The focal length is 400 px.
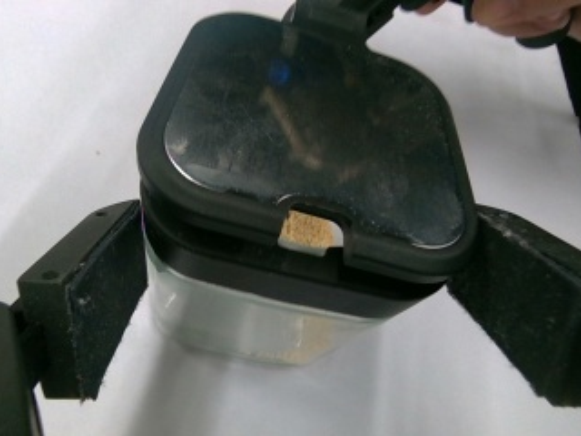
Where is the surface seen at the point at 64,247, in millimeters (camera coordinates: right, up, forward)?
(-44, -6, 72)

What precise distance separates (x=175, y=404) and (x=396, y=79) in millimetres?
124

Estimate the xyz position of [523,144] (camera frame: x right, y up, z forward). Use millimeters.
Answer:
(147, 47, 262)

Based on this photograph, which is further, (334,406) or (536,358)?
(334,406)

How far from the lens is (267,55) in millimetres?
94

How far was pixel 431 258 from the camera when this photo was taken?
0.089 meters

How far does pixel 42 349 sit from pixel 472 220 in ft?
0.280

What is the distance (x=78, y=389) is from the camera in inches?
2.60

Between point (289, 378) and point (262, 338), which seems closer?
point (262, 338)

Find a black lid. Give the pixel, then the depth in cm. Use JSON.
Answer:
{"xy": [309, 137], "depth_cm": 8.3}

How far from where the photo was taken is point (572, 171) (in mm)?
262

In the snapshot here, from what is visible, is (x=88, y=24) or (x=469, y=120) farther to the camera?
(x=469, y=120)

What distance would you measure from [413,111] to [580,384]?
6.4 centimetres

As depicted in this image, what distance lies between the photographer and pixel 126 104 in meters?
0.193

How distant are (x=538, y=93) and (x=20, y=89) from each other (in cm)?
33.1

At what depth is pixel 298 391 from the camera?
0.148 meters

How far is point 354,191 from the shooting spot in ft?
0.302

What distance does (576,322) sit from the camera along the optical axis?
7.0 cm
